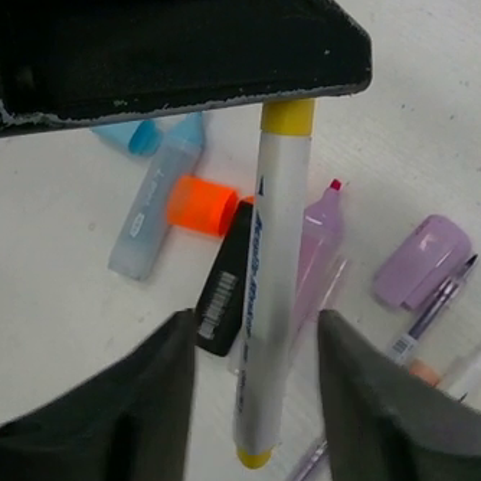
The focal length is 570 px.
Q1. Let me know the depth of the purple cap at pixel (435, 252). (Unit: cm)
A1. The range from the camera to the purple cap at pixel (435, 252) is 23.8 cm.

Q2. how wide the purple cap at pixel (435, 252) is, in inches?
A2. The real width of the purple cap at pixel (435, 252) is roughly 0.9 in.

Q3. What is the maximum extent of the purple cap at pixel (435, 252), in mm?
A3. The true length of the purple cap at pixel (435, 252), not its pixel size, is 45 mm.

